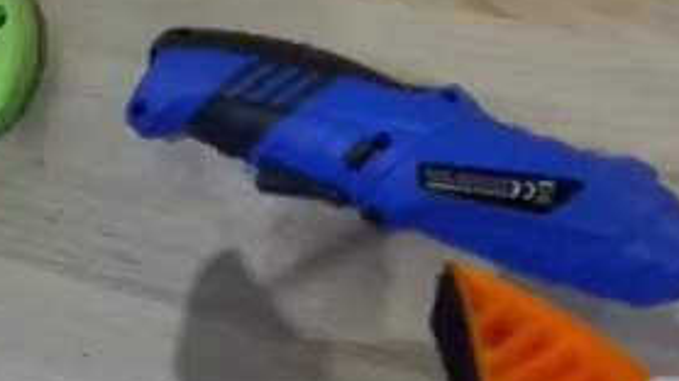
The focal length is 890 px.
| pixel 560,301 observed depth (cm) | 34.2 |
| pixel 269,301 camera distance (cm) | 34.7 |
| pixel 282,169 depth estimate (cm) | 31.7 |
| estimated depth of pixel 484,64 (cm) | 34.8 |
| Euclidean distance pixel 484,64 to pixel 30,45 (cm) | 17.6 |
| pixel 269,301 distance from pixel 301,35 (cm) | 10.4 |
